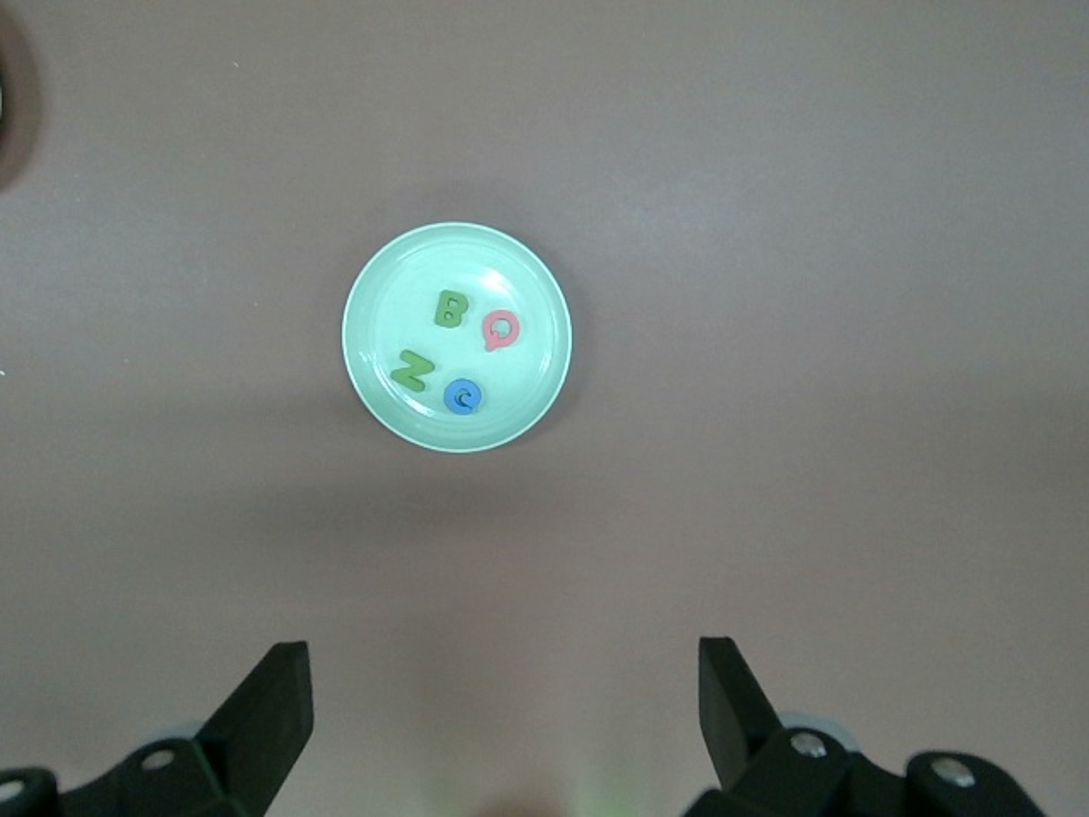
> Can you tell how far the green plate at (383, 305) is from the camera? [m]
~0.583 m
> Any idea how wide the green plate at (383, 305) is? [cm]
~19.9 cm
